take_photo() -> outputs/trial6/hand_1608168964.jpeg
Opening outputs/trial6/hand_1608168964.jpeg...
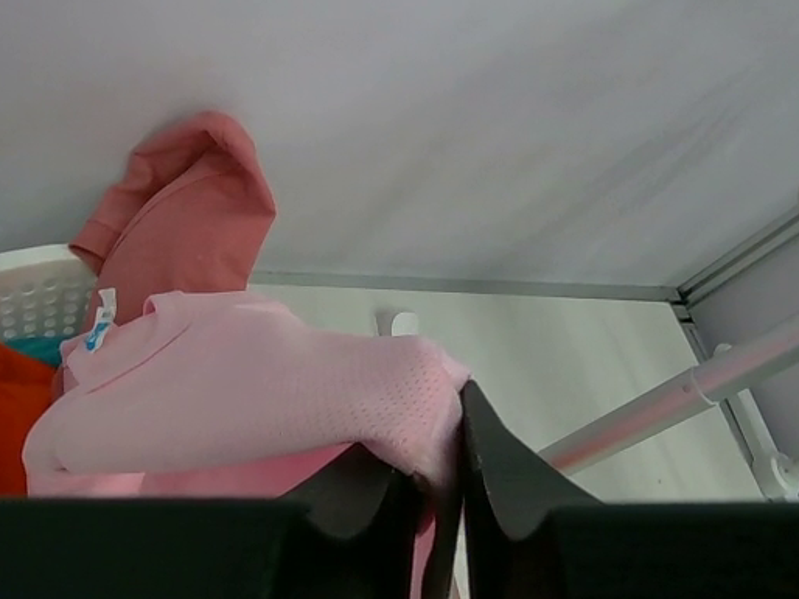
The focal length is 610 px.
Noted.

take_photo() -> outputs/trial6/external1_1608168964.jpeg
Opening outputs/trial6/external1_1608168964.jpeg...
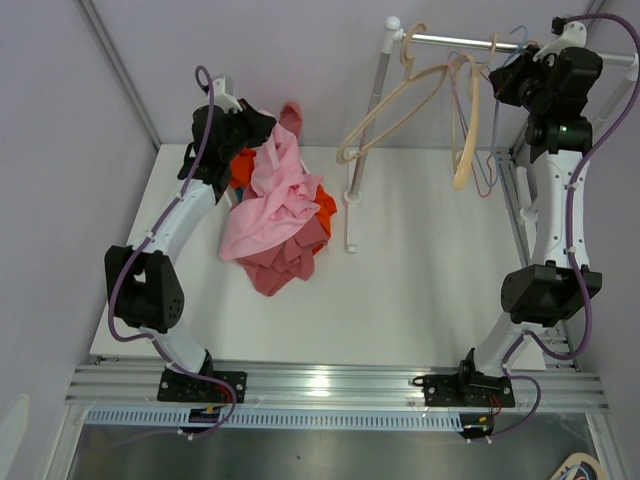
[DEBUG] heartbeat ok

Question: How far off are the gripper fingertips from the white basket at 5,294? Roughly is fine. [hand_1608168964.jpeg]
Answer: 0.33m in a straight line.

